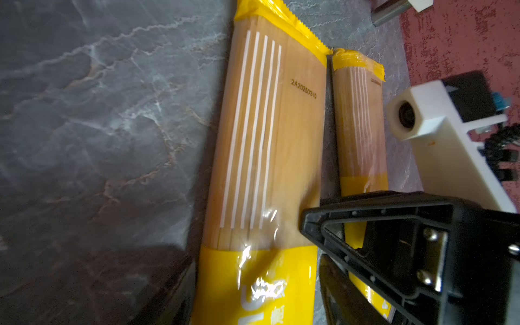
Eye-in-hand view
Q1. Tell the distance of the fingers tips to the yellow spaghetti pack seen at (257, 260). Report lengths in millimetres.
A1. Something like 7 millimetres.

